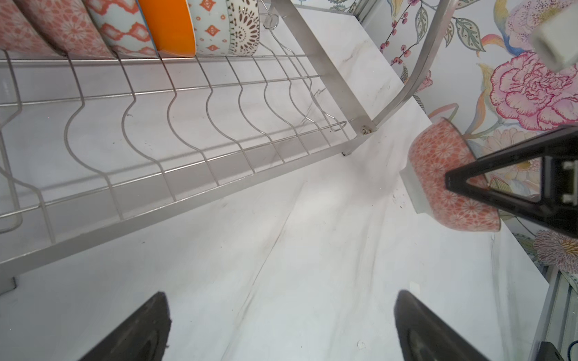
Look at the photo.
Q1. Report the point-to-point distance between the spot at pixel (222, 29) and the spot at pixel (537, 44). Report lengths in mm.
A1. 257 millimeters

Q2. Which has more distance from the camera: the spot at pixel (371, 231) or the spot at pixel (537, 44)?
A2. The spot at pixel (371, 231)

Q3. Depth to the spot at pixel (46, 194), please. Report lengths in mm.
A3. 183 millimeters

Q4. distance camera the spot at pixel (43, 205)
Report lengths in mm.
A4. 180 millimeters

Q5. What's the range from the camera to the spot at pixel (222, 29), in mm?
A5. 222 millimeters

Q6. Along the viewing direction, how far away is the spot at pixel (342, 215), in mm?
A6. 311 millimeters

